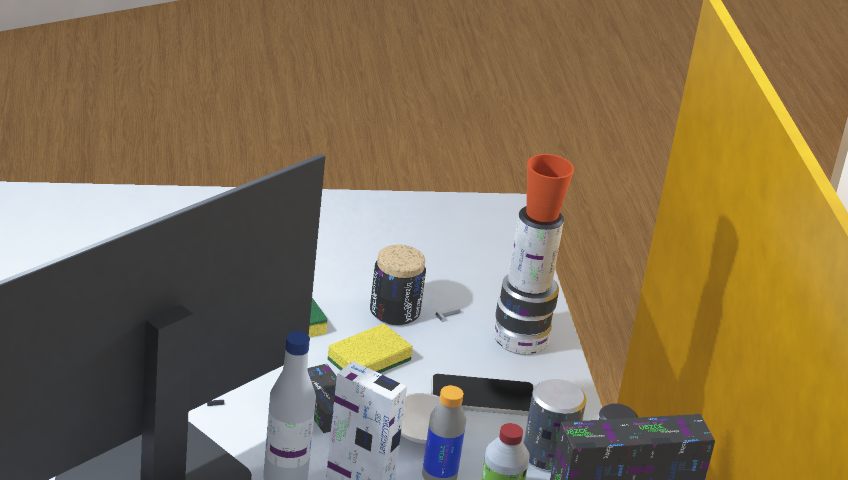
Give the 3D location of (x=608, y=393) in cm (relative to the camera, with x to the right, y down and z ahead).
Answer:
(40.8, 34.0, 404.5)

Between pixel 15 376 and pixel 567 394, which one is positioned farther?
pixel 567 394

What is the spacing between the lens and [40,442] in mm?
2208

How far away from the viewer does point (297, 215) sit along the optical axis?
2366 millimetres

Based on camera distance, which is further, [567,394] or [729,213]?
[729,213]

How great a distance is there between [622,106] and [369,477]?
9.570ft

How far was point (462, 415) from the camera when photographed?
2.425 metres

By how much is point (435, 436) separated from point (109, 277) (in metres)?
0.519

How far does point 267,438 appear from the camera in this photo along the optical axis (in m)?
2.404

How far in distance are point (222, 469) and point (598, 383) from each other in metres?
1.764

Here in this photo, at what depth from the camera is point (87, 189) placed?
2.992m

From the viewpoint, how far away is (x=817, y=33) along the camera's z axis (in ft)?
18.782

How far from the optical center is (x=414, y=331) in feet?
9.062

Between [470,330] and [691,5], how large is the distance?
3.235 m

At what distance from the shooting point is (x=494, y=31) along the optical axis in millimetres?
5485

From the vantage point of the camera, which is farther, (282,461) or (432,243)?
(432,243)

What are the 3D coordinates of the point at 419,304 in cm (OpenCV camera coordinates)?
(-0.7, 9.8, 276.8)
